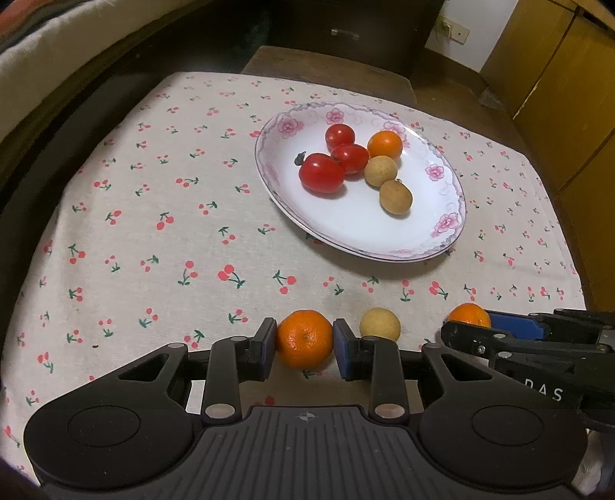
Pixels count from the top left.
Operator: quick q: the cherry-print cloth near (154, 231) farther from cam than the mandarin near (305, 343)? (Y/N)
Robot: Y
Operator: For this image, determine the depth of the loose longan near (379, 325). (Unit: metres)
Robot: Depth: 0.172 metres.
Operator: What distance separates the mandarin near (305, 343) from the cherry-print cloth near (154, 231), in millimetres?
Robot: Just about 137 millimetres.
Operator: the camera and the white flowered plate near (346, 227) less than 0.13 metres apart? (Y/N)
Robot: N
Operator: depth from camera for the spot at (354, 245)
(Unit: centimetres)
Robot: It's 20.4 centimetres away.
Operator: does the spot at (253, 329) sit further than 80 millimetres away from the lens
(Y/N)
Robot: Y
